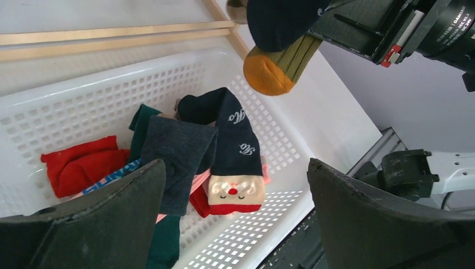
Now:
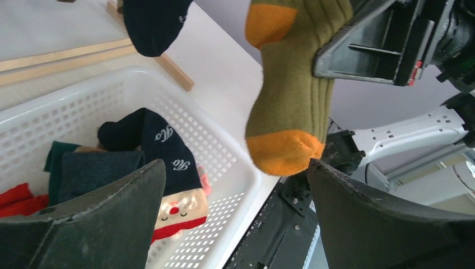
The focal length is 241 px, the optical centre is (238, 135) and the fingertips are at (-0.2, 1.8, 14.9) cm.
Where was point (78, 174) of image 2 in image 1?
[160, 137]
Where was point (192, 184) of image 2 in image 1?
[254, 170]
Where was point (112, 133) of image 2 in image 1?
[191, 106]
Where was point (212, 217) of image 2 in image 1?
[266, 207]
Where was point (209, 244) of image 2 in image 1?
[262, 231]
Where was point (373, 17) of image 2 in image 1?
out of view
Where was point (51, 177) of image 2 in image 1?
[134, 136]
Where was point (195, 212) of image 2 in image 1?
[252, 198]
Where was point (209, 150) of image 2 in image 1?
[273, 141]
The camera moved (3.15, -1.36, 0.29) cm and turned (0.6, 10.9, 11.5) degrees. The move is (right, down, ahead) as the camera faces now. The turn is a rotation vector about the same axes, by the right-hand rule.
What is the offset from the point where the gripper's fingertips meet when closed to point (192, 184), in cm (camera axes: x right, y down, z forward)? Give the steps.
Match in image 1: (254, 170)
Lens distortion: small
Without the rotation = (254, 170) rotated by (-0.6, -10.9, -11.5) degrees = (215, 173)
Parallax in x = 215 - 192 = 23 px
Pixels from centre = 215 - 238 = -23 px
Depth = (focal length × move right - pixels from centre × move ahead) / parallax = (241 × 3.15 - (-23) × 0.29) / 23 = (759.15 - (-6.67)) / 23 = 765.82 / 23 = 33.3 cm
Right of the camera = (x - centre x) × depth / focal length = (192 - 238) × 33.3 / 241 = -6.4 cm
Down from the camera = (y - centre y) × depth / focal length = (184 - 135) × 33.3 / 241 = 6.8 cm
Offset = (right, down, depth) - fingertips = (-6.4, 6.8, 33.3) - (-0.2, 1.8, 14.9) = (-6.2, 5.0, 18.4) cm
If I closed now, would that point be between the fingertips? no
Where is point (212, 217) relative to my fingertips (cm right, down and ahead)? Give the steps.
Match in image 1: (266, 207)
Lens distortion: small
Without the rotation = (266, 207) rotated by (-0.6, -10.9, -11.5) degrees = (234, 207)
Parallax in x = 234 - 212 = 22 px
Pixels from centre = 234 - 238 = -4 px
Depth = (focal length × move right - pixels from centre × move ahead) / parallax = (241 × 3.15 - (-4) × 0.29) / 22 = (759.15 - (-1.16)) / 22 = 760.31 / 22 = 34.6 cm
Right of the camera = (x - centre x) × depth / focal length = (212 - 238) × 34.6 / 241 = -3.7 cm
Down from the camera = (y - centre y) × depth / focal length = (217 - 135) × 34.6 / 241 = 11.8 cm
Offset = (right, down, depth) - fingertips = (-3.7, 11.8, 34.6) - (-0.2, 1.8, 14.9) = (-3.5, 10.0, 19.7) cm
If I closed now, would that point be between the fingertips? no
